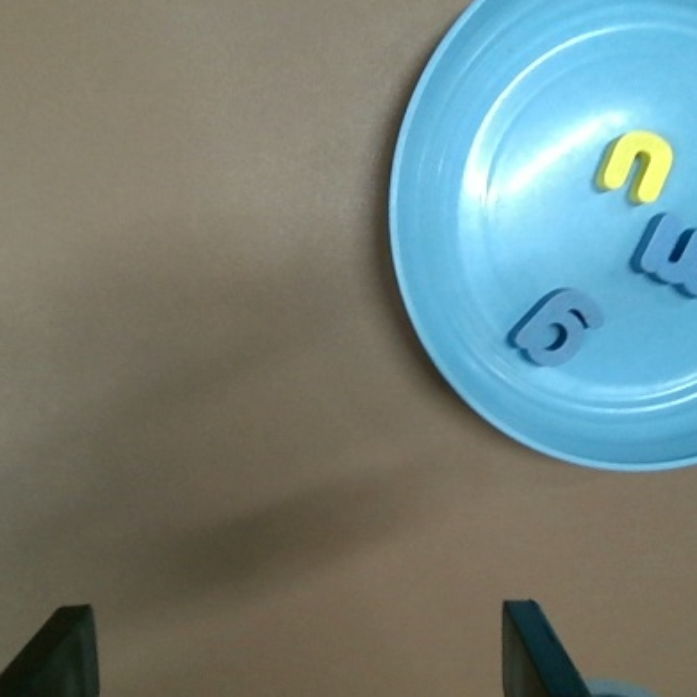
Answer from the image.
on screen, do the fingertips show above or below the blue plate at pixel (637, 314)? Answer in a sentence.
In the image, the fingertips are below the blue plate at pixel (637, 314).
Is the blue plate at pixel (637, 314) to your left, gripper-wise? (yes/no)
no
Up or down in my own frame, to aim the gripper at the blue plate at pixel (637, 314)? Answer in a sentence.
Move the gripper up.
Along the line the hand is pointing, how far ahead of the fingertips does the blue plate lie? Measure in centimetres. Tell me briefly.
11.9 centimeters more.
